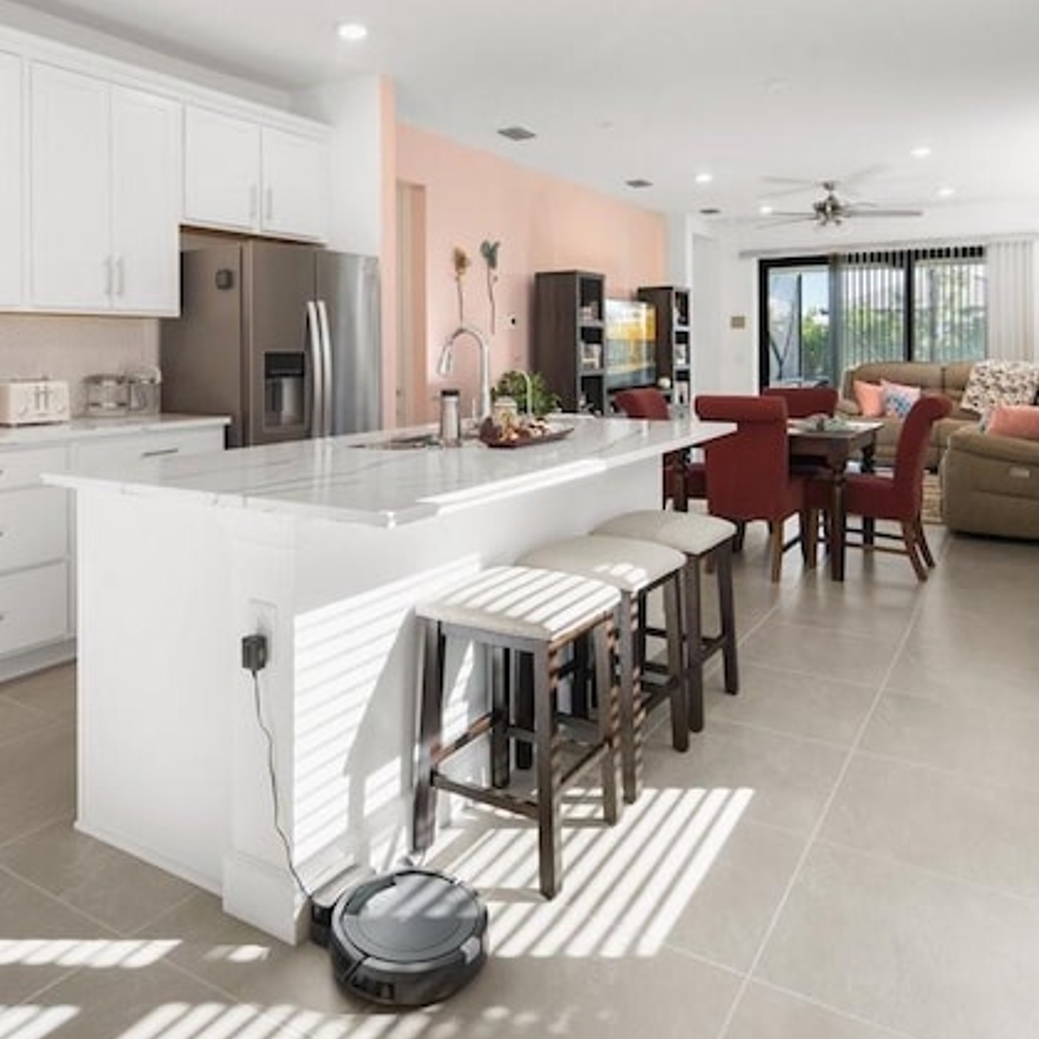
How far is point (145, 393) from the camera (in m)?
4.66
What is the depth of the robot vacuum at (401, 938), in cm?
189.4
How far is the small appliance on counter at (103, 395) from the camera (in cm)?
451.2
